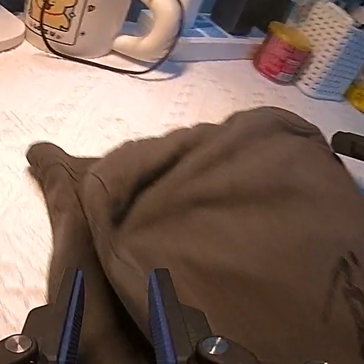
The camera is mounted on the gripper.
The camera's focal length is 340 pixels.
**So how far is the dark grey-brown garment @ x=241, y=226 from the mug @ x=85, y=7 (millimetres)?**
202 millimetres

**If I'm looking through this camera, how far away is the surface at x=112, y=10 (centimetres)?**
25.8 centimetres

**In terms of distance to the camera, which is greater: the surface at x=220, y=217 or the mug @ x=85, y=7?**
the mug @ x=85, y=7

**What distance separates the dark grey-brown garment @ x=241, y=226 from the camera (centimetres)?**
18.0 centimetres

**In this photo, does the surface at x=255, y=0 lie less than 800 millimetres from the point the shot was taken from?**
yes

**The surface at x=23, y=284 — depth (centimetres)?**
14.3 centimetres

